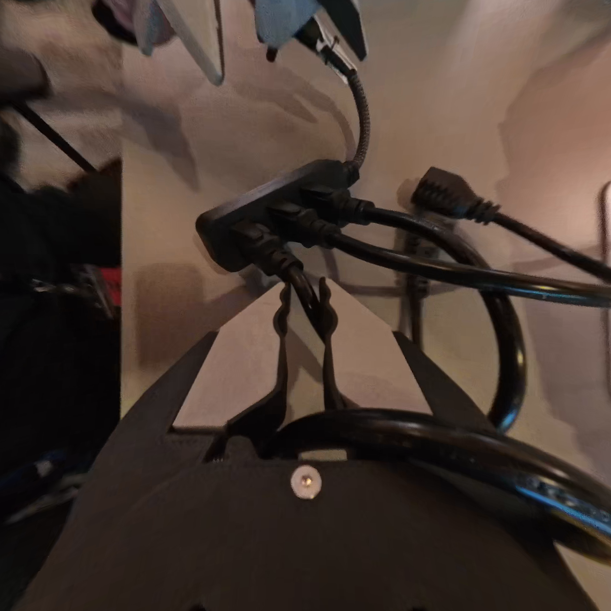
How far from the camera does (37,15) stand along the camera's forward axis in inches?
44.54

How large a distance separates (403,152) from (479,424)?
0.254 m

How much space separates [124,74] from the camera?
24.1cm

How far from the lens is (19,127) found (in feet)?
3.403

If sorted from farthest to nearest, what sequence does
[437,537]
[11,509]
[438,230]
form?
[11,509] → [438,230] → [437,537]

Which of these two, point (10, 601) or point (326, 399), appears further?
point (10, 601)

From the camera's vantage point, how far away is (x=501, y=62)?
265mm

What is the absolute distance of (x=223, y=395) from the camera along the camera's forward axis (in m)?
0.071

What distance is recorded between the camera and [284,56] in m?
0.253

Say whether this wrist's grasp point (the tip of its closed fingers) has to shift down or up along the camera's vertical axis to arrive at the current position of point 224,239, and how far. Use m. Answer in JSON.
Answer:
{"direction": "up", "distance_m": 0.026}

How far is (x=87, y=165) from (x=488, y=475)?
1.191 meters

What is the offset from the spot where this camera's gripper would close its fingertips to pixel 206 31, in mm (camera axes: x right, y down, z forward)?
(-35, -85, -60)

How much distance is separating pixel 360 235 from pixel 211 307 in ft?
0.465

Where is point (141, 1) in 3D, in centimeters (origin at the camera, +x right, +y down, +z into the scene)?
(-7.2, -13.2, 11.2)

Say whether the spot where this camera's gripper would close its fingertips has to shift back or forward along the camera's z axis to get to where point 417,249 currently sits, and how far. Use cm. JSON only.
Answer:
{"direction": "forward", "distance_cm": 6.4}

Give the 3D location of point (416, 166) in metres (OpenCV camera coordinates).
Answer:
(0.104, -0.130, 0.241)

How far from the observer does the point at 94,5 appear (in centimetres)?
17.5

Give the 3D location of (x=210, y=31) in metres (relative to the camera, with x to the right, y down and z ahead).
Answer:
(-0.034, -0.100, 0.093)

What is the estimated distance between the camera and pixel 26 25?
1.120 meters

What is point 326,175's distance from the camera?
173mm

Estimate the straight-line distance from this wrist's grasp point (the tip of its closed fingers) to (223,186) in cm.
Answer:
13.9

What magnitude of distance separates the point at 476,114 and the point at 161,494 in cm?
36.1

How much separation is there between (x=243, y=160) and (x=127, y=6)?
106 millimetres

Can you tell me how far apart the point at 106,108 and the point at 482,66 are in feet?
4.722

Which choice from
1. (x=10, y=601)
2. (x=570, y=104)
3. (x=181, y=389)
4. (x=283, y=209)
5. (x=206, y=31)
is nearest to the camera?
(x=181, y=389)

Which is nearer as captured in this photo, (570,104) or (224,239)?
(224,239)

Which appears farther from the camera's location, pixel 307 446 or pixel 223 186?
pixel 223 186
